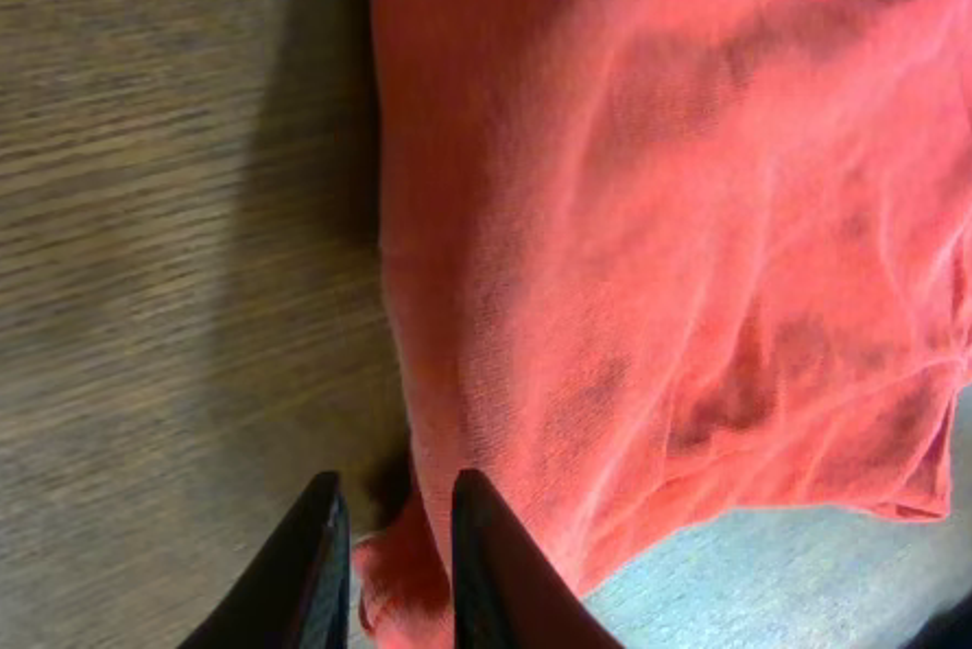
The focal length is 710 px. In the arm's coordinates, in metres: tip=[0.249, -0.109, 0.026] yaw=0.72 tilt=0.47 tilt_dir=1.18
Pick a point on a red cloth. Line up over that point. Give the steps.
Red cloth: at (741, 81)
Spot straight below the gripper: (307, 387)
Gap right in the image: about 0.087 m
Gap up in the image: about 0.057 m
Image right, in the arm's axes = (cos(yaw), sin(yaw)) = (cos(0.72), sin(0.72)) = (0.752, 0.659)
Image up, in the arm's axes = (-sin(yaw), cos(yaw)) = (-0.659, 0.752)
Move = gap right * image right + gap up * image up = 0.087 * (0.752, 0.659) + 0.057 * (-0.659, 0.752) = (0.028, 0.100) m
Target = tip + move = (0.249, -0.109) + (0.028, 0.100) = (0.277, -0.009) m
Length of the move = sqrt(0.028^2 + 0.100^2) = 0.104 m
Lined up before the move (within 0.02 m)? 0.104 >= 0.02, so no
